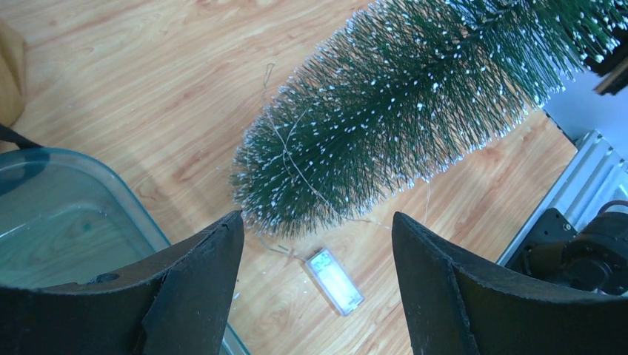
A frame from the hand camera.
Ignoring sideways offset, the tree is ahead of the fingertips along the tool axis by 66 mm.
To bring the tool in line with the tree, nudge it right.
